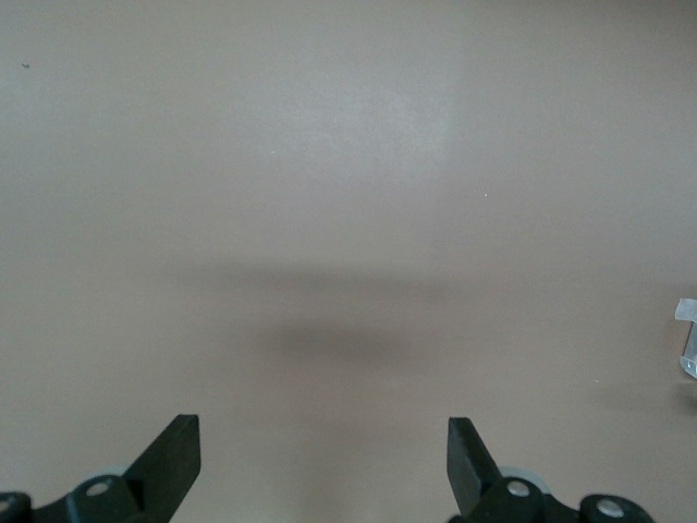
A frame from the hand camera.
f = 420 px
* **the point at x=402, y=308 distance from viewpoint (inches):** 22.3
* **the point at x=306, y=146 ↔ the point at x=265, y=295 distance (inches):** 7.9
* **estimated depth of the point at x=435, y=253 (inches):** 21.7
